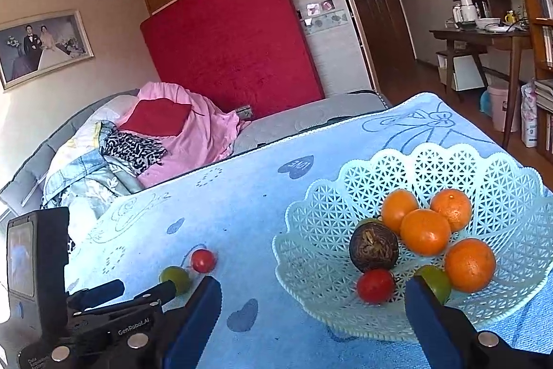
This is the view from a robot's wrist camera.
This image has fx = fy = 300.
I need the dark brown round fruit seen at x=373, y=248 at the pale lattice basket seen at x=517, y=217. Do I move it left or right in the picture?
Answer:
right
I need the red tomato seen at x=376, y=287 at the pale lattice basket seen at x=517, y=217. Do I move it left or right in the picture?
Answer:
right
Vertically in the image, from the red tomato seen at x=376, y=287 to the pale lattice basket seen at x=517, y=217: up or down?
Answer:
up
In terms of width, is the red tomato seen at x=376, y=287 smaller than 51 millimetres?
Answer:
Yes
